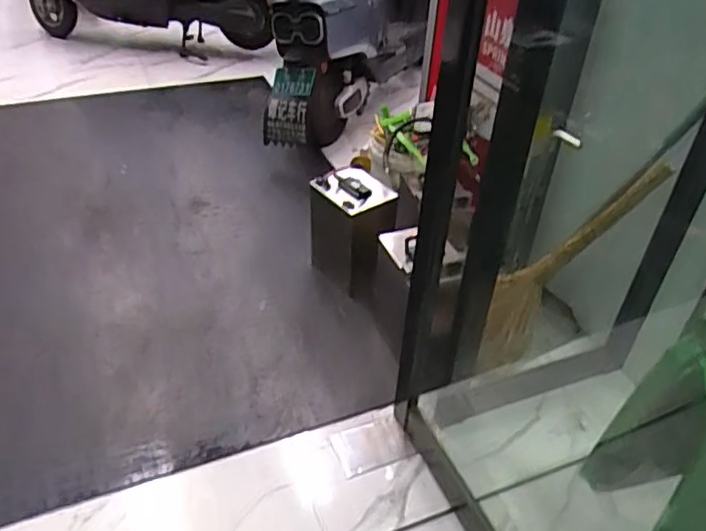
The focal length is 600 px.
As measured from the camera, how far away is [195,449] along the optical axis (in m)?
1.495

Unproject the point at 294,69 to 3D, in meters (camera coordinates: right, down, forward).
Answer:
(-0.256, -0.851, 2.596)

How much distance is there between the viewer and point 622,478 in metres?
1.137

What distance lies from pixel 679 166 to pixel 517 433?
2.496 feet

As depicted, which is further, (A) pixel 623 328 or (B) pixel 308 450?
(A) pixel 623 328

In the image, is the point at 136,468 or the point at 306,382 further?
the point at 306,382

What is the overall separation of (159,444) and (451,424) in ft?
2.509

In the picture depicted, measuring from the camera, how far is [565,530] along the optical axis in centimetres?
141.0

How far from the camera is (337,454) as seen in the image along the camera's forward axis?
59.15 inches

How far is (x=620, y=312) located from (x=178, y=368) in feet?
4.232

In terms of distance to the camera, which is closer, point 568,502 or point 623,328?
point 568,502

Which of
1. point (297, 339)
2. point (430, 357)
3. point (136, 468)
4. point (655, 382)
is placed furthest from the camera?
point (297, 339)

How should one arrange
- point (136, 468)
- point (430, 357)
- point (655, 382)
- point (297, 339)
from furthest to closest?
point (297, 339), point (430, 357), point (136, 468), point (655, 382)

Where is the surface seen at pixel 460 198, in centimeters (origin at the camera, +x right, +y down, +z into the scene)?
(32.7, -20.2, 181.7)

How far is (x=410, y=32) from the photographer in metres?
2.680

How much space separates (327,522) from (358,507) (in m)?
0.079

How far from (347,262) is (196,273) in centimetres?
49.3

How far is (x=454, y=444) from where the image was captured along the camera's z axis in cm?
153.9

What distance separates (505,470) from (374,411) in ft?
1.179

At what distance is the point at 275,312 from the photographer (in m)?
1.835

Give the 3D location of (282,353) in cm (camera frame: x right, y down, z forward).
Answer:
(-20.4, 25.3, 172.8)

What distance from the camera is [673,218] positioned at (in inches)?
58.13

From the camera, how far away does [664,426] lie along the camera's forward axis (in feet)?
3.410
